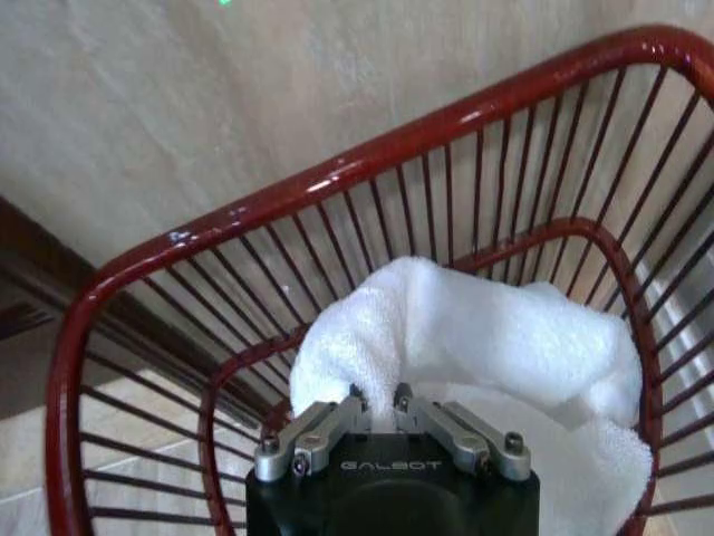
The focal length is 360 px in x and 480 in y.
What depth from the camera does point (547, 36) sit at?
0.726 ft

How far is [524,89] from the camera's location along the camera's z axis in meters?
0.221

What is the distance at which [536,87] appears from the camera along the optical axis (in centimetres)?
22.2
